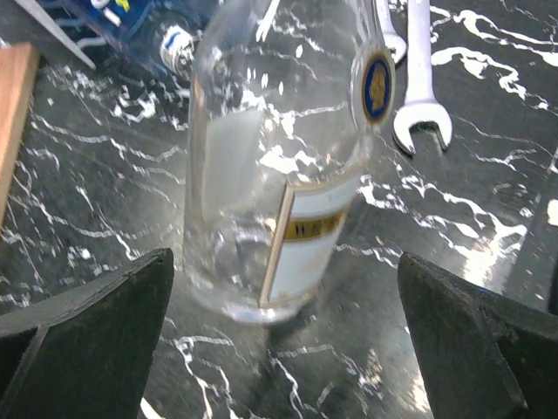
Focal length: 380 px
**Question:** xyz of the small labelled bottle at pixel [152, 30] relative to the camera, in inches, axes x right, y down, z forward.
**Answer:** -4.1, -5.4, 11.0

